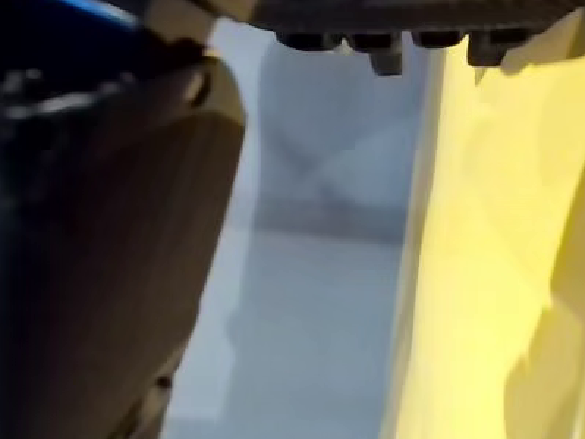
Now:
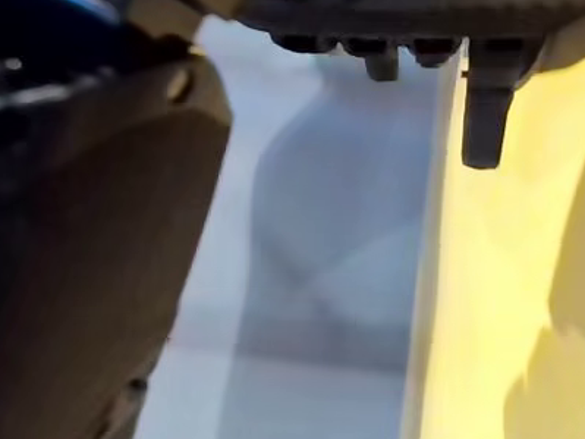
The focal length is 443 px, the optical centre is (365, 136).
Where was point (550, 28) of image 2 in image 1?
on the gripper
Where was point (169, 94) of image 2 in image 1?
on the gripper
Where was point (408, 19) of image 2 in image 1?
on the gripper
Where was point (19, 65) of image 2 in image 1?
on the gripper
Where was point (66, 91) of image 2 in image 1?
on the gripper
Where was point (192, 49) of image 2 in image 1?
on the gripper
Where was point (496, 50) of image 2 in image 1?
on the gripper
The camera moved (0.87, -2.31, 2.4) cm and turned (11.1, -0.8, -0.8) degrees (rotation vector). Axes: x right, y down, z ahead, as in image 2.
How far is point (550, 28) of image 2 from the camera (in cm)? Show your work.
In image 1: it moves with the camera, so can't triangulate
Depth ≈ 7.7 cm
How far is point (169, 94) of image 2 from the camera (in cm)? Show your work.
In image 1: it moves with the camera, so can't triangulate
Depth ≈ 5.2 cm
